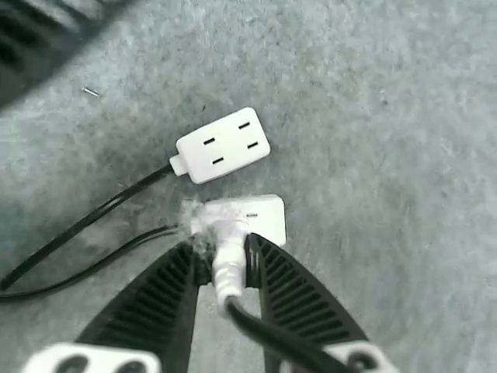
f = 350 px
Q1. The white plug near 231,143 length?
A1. Roughly 5.7 centimeters.

